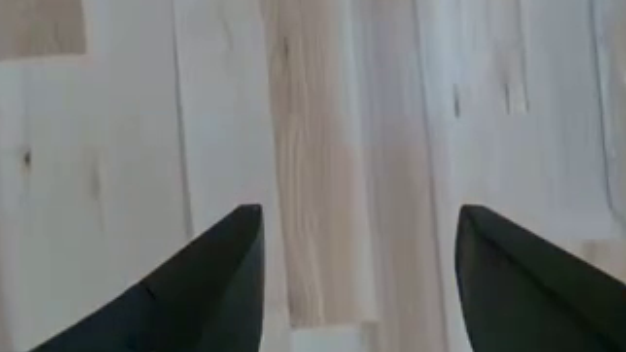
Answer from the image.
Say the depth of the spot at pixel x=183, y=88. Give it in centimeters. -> 30.8cm
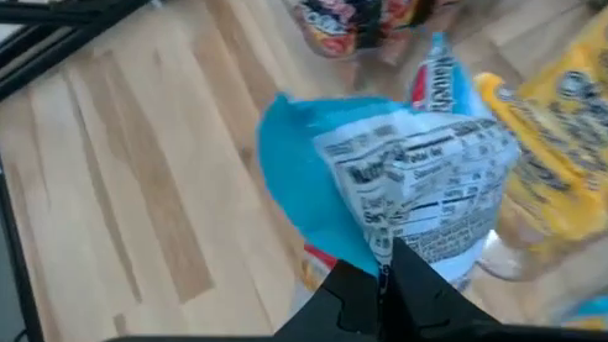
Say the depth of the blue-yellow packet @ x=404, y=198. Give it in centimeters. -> 8.8cm
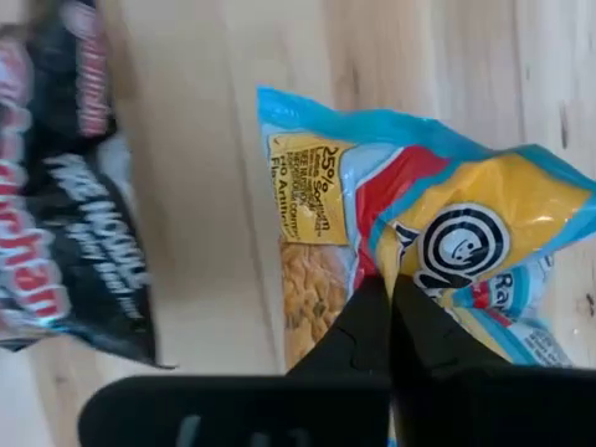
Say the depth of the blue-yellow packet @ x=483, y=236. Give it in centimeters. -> 9.8cm
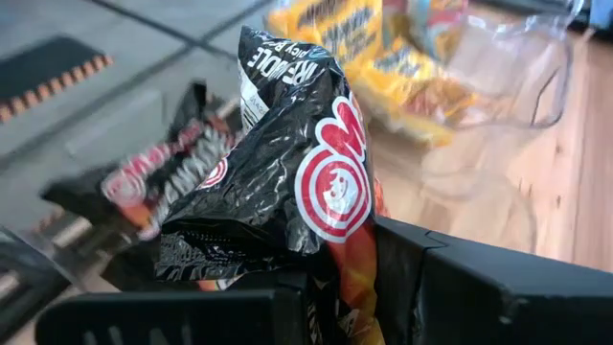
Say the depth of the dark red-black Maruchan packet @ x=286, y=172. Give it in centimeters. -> 7.8cm
